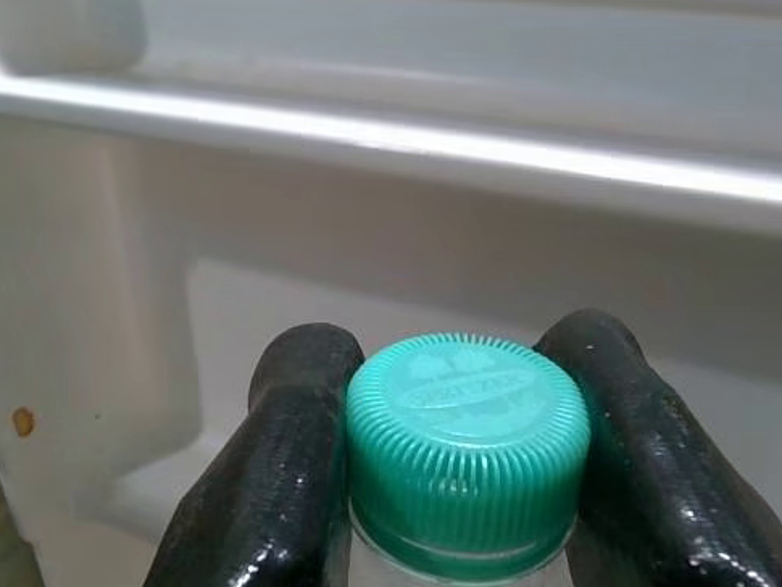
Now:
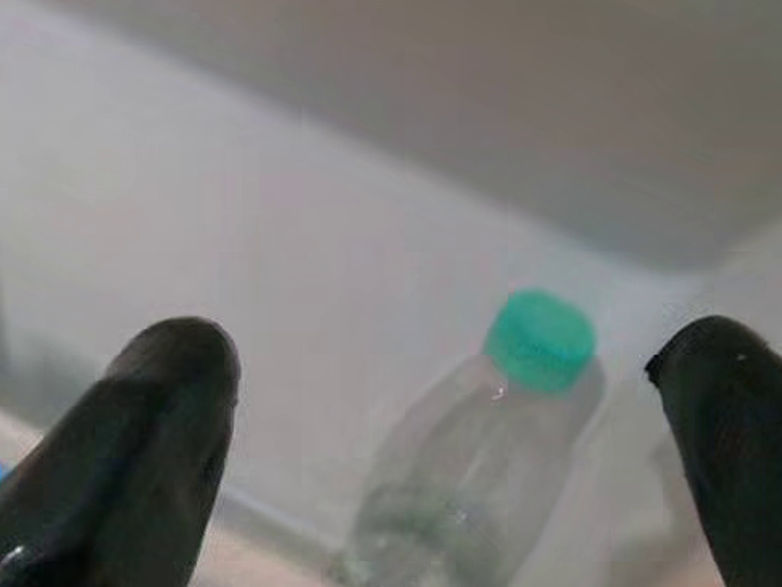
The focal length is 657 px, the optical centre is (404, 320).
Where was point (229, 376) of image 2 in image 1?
on the gripper
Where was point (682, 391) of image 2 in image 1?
on the gripper
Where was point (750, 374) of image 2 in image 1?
on the gripper
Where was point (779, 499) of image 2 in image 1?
on the gripper
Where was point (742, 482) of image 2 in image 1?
on the gripper
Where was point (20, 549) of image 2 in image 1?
on the gripper
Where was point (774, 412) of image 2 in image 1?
on the gripper
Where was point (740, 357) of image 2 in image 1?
on the gripper
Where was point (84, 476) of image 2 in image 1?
on the gripper
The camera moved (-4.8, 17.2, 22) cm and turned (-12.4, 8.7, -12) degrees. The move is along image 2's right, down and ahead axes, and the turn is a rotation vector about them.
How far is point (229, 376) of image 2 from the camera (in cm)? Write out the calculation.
Same point in image 1: it moves with the camera, so can't triangulate
Depth by eye ≈ 9.1 cm
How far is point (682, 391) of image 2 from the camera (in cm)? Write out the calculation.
Same point in image 1: it moves with the camera, so can't triangulate
Depth by eye ≈ 9.3 cm
